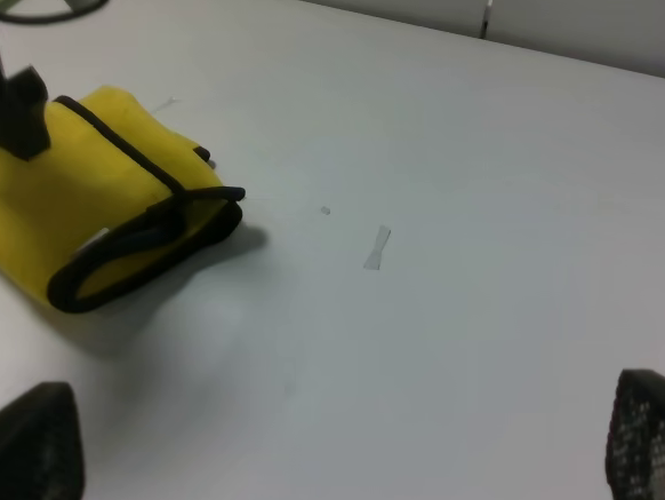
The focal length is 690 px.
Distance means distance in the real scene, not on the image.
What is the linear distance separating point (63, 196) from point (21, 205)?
1.06 inches

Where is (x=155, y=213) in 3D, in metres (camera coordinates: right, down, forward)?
(-0.111, -0.023, 0.430)

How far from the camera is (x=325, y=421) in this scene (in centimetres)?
39.4

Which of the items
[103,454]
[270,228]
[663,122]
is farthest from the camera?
[663,122]

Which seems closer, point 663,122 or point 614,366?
point 614,366

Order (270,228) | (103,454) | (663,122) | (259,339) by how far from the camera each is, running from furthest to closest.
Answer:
(663,122)
(270,228)
(259,339)
(103,454)

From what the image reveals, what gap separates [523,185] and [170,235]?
0.265 meters

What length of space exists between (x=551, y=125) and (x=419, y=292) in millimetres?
214

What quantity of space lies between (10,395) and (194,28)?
39.8 cm

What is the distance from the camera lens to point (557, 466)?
38.0cm

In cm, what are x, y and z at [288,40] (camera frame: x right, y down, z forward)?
(-4.1, -19.7, 65.1)

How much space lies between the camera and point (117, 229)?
1.382 feet

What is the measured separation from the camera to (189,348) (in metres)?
0.424

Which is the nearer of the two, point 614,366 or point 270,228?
point 614,366

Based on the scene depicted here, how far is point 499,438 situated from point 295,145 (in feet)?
0.912

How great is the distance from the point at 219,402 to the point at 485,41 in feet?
1.422

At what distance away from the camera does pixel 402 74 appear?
24.32 inches

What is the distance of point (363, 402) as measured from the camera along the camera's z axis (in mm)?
402

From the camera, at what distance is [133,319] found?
437 mm

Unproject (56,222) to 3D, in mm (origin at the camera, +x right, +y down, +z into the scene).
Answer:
(-174, -17, 435)

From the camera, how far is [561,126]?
57.3 centimetres

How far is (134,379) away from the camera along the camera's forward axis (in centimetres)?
40.9

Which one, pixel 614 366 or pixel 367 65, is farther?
pixel 367 65
